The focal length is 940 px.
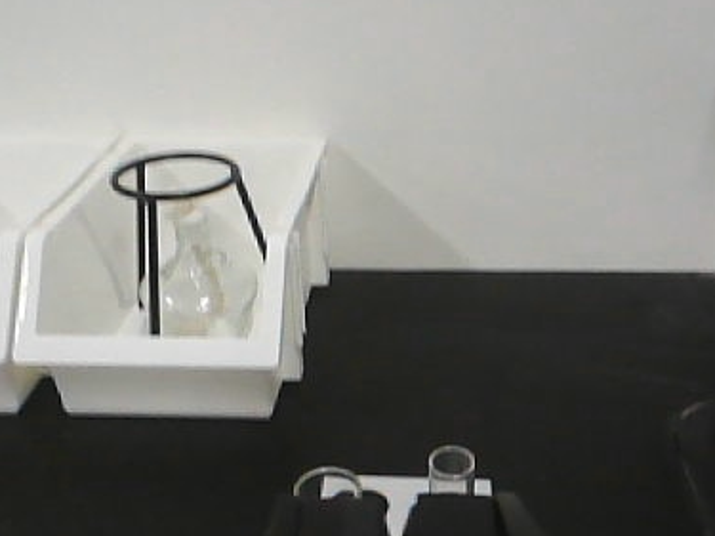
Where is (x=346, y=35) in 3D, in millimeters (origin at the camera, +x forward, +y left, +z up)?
(685, 8, 166)

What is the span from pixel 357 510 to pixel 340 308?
594 millimetres

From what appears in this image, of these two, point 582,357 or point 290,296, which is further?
point 582,357

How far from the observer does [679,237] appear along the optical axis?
0.73 m

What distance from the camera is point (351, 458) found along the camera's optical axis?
1.776 ft

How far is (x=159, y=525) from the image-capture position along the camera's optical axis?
49.7 centimetres

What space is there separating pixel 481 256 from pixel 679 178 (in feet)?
0.53

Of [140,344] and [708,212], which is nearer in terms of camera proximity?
[140,344]

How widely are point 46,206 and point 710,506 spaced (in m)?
0.43

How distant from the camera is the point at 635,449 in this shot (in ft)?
1.77

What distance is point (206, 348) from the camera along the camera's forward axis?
1.770 ft

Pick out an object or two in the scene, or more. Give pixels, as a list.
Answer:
- test tube (450, 462)
- rack (388, 493)

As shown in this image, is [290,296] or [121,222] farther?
[121,222]

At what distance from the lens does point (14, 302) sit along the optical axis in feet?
1.83

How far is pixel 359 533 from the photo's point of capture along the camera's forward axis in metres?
0.10

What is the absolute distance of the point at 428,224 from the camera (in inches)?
29.28

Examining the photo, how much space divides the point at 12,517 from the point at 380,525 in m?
0.46

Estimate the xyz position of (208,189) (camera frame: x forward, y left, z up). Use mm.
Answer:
(579, 90, 47)
